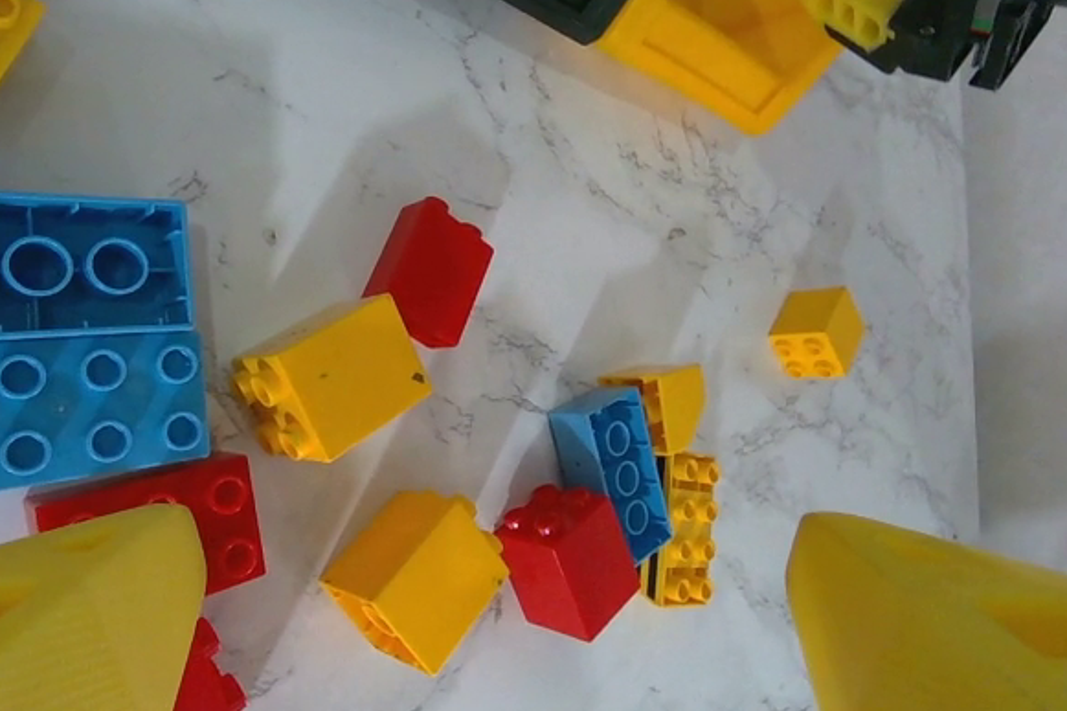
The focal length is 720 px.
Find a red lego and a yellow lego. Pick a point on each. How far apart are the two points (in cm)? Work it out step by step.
Red lego: pixel (436, 259), depth ≈ 23.2 cm
Yellow lego: pixel (414, 581), depth ≈ 19.9 cm
Gap in the image plane ≈ 9.2 cm
Depth gap = 23.2 − 19.9 = 3.3 cm
Total distance = √(gap in the image plane² + depth gap²) = √(9.2² + 3.3²) = 9.8 cm
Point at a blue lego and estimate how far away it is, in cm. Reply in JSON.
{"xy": [597, 430], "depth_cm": 27.1}
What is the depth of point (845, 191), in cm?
46.6
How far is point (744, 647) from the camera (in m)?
0.353
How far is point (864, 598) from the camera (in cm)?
7.6
